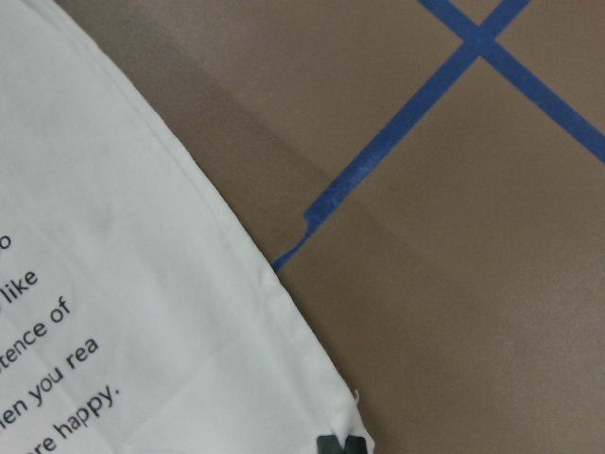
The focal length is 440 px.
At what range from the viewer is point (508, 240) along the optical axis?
0.20 meters

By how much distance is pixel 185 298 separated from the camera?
204mm

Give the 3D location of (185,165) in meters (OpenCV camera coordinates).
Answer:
(-0.057, -0.029, 0.210)

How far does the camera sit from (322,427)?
0.19 metres

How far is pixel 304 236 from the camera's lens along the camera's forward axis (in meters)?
0.21

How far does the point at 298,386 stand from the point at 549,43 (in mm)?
197

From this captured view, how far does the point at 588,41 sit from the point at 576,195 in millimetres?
73

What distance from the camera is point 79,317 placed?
20.7 centimetres

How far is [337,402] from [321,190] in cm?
9.5

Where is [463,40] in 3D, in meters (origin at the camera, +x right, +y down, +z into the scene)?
(0.076, -0.088, 0.208)

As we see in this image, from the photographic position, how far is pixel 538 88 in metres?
0.20

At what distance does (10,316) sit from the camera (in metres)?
0.21

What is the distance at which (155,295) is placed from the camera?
20.6cm

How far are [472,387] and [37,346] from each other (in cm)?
20.5

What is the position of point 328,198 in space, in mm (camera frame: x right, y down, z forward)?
(12, -13, 208)

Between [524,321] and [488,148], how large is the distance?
0.08m

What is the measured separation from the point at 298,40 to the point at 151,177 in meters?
0.10

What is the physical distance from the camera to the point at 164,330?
205 mm
